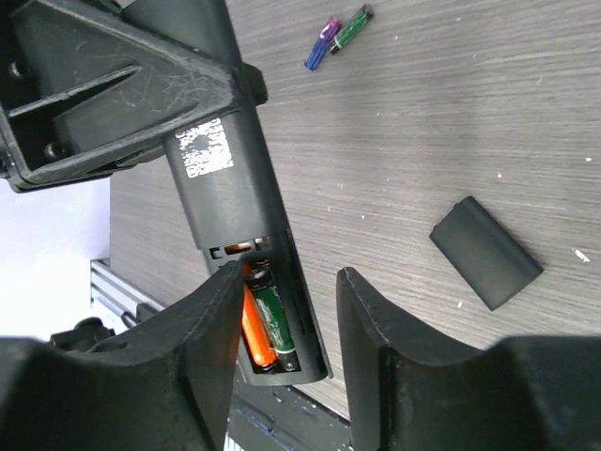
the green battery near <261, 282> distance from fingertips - 11 millimeters
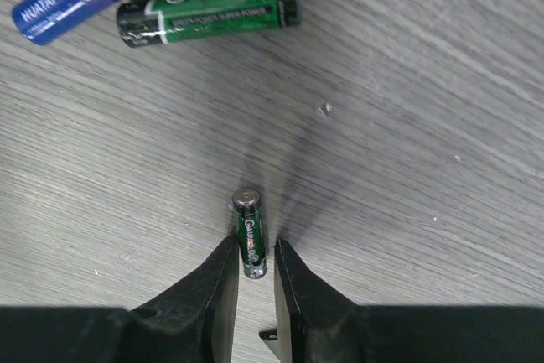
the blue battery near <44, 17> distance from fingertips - 101 millimeters
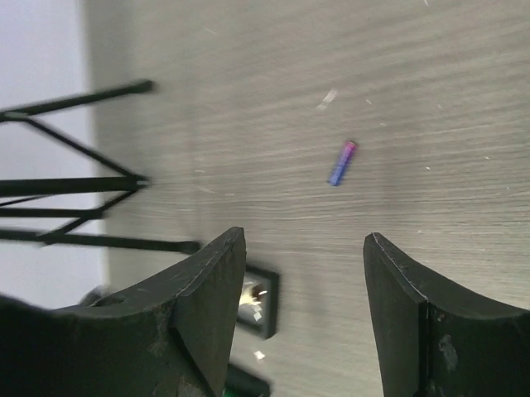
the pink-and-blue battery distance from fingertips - 189 millimeters
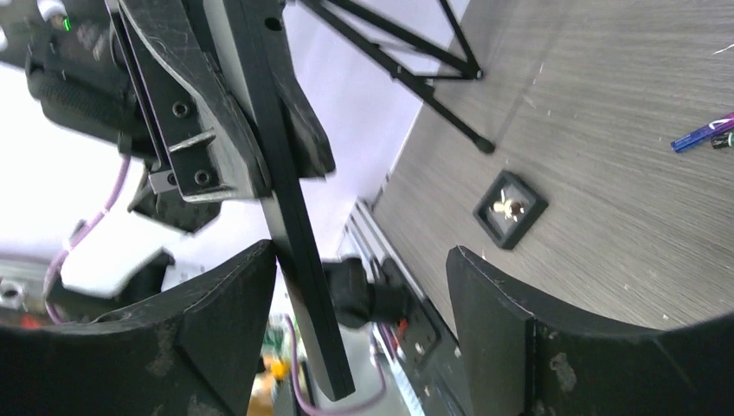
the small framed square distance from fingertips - 312 millimeters
